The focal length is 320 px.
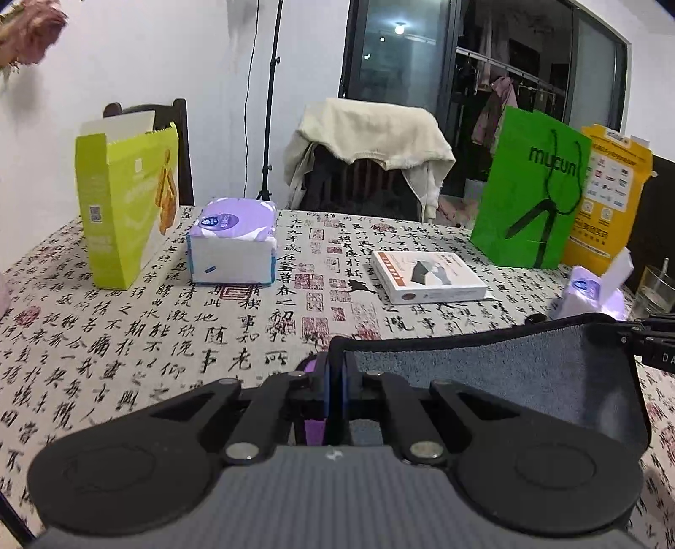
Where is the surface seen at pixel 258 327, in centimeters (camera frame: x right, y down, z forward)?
(-7.4, 4.5, 29.5)

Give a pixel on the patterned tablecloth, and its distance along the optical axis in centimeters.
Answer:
(169, 330), 27.2 centimeters

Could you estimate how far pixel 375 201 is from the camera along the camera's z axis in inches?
51.01

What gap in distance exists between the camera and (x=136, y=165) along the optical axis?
0.961 feet

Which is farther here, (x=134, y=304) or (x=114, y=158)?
(x=134, y=304)

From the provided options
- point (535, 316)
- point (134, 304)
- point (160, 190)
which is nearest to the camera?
point (134, 304)

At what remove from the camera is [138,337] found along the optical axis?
0.26 metres

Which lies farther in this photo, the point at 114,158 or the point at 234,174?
the point at 234,174

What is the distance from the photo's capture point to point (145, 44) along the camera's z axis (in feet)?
1.85

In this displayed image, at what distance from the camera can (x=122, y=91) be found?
548 mm

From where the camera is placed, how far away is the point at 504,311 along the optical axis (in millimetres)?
368

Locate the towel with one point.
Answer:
[485, 380]

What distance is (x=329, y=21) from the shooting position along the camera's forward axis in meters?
1.30

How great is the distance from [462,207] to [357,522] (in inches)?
139.84

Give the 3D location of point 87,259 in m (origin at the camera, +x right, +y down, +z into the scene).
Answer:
(-0.366, -0.032, 0.358)

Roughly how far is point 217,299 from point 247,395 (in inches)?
10.08

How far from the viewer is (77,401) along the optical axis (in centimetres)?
17.8

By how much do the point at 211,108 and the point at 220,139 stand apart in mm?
189

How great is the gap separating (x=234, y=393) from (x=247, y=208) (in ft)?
1.08
